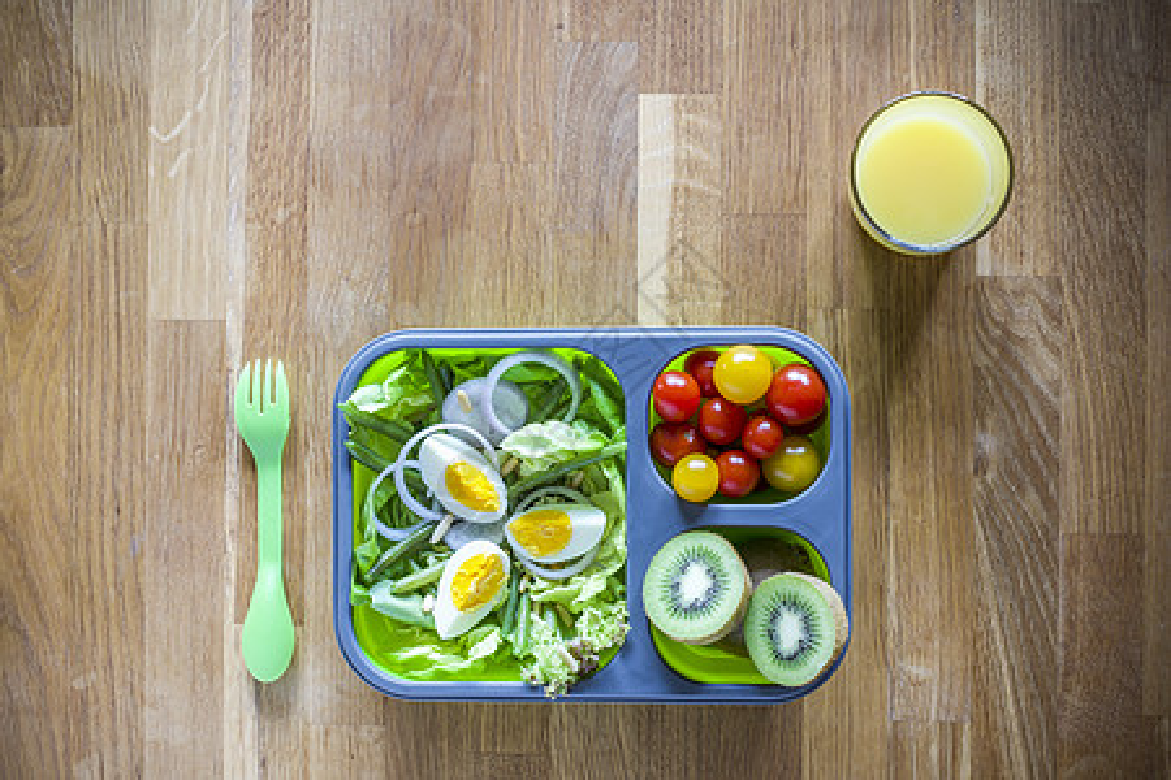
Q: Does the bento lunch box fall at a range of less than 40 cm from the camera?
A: no
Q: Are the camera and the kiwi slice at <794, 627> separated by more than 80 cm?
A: no
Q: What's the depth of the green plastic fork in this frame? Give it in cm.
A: roughly 64.5 cm
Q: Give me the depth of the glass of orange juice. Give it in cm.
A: roughly 61.0 cm
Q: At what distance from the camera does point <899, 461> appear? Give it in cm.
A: roughly 64.1 cm
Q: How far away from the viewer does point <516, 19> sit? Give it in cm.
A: roughly 64.9 cm
